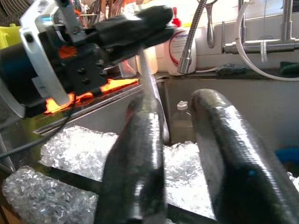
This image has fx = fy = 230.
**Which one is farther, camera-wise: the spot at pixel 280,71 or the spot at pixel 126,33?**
spot at pixel 280,71

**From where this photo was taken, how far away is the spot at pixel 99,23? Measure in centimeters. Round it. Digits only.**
17

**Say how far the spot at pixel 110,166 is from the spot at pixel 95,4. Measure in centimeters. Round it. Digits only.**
74

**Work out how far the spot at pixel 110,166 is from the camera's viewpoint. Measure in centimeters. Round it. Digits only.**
6

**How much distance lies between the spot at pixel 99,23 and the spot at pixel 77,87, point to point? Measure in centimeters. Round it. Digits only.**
5

